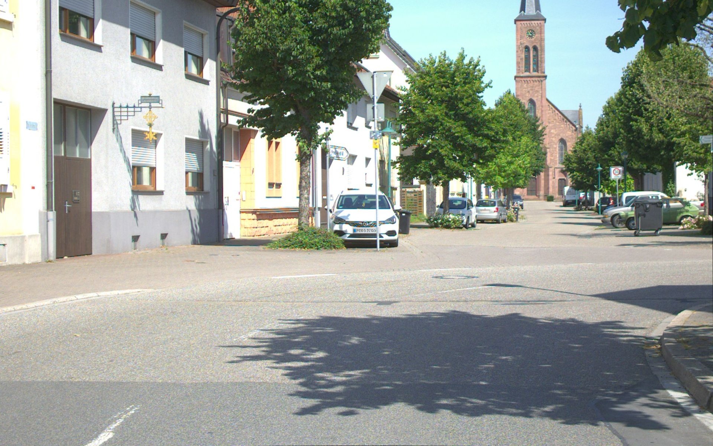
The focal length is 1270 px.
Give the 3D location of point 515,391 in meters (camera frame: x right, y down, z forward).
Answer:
(1.23, 1.31, 9.74)

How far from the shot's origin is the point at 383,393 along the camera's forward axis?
960cm

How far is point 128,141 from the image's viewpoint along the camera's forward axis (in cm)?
2816

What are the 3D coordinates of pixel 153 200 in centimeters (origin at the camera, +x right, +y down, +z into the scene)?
(-470, -42, 2978)

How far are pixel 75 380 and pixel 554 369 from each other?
3.99 m

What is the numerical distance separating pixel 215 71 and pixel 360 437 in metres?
28.1

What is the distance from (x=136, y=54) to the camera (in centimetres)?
2870

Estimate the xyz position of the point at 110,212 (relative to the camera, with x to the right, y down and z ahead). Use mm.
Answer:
(-5309, -128, 27763)

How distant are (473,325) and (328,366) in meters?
3.50

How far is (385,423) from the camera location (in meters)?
8.46

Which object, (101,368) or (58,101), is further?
(58,101)

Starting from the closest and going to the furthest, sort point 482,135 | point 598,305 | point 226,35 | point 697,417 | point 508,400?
point 697,417, point 508,400, point 598,305, point 226,35, point 482,135

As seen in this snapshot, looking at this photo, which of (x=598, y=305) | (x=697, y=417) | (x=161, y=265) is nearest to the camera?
(x=697, y=417)

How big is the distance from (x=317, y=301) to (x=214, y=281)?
3497 mm

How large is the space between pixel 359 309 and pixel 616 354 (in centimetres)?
505

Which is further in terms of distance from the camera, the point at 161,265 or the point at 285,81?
the point at 285,81

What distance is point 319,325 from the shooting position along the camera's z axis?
46.6 feet

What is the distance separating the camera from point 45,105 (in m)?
24.2

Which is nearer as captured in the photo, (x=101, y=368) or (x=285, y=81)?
(x=101, y=368)

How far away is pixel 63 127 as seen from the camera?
2454cm

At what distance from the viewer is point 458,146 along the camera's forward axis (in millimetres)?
60698

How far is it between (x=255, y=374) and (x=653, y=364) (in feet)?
11.4

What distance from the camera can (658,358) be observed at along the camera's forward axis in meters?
11.5
